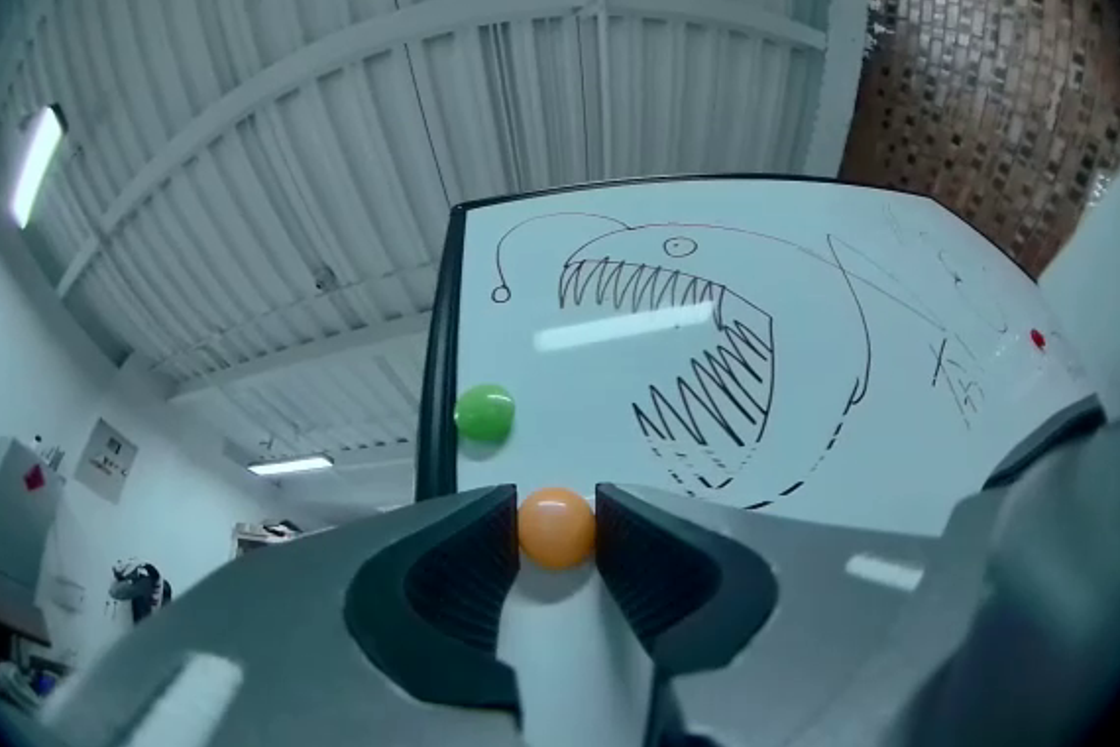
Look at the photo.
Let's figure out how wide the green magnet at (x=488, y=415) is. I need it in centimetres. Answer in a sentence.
The real-world width of the green magnet at (x=488, y=415) is close to 2.8 centimetres.

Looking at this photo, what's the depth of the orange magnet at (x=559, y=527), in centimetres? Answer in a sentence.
The camera sees the orange magnet at (x=559, y=527) at a depth of 9.8 centimetres.

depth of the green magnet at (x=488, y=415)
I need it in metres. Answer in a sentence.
The camera sees the green magnet at (x=488, y=415) at a depth of 0.134 metres.

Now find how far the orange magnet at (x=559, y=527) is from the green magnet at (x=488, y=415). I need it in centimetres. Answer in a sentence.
The green magnet at (x=488, y=415) and the orange magnet at (x=559, y=527) are 5.8 centimetres apart.

